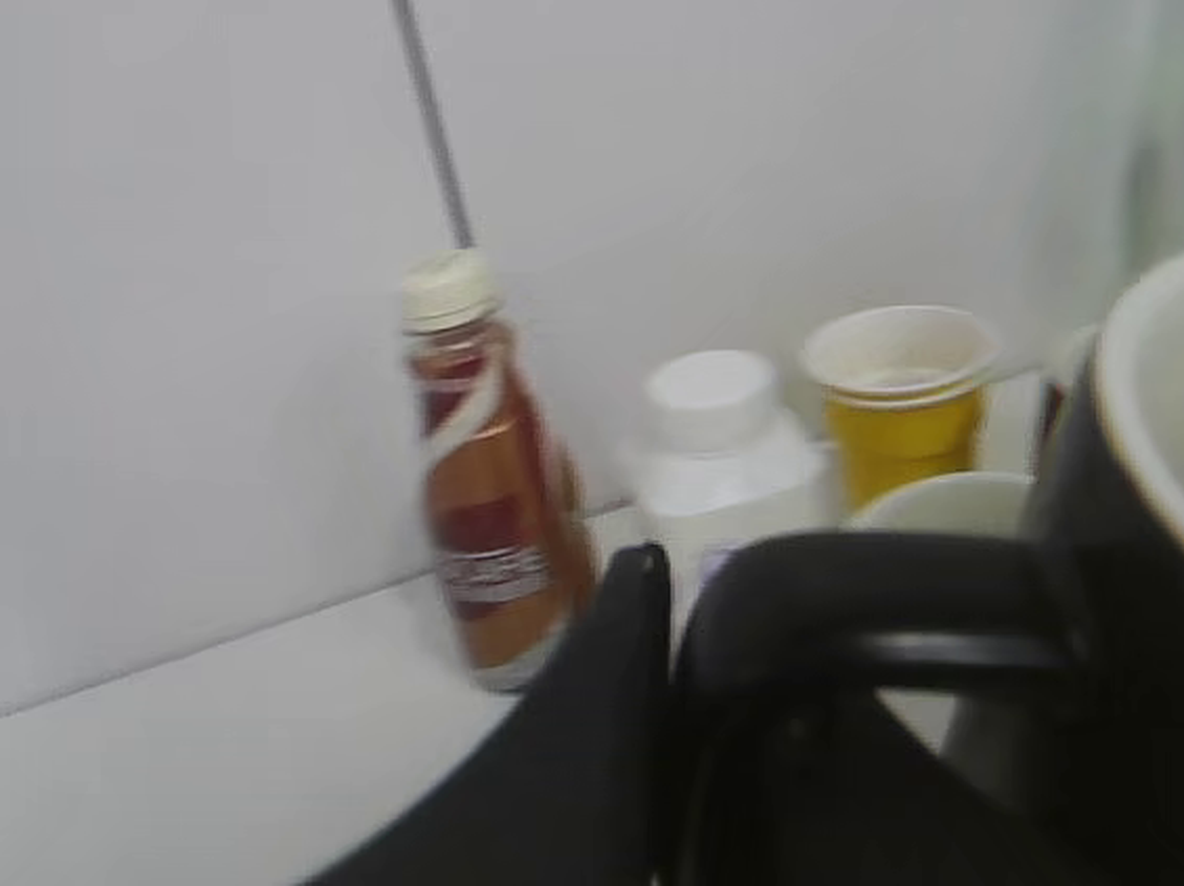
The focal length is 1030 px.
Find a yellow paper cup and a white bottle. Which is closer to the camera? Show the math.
Yellow paper cup: pixel (902, 371), depth ≈ 41.2 cm
White bottle: pixel (734, 476), depth ≈ 30.8 cm
Depths: 30.8 < 41.2
Closer to the camera: white bottle
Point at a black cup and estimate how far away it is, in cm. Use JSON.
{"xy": [1161, 608], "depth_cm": 6.9}
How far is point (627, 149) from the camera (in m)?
0.436
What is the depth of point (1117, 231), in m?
0.533
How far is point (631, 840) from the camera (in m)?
0.065
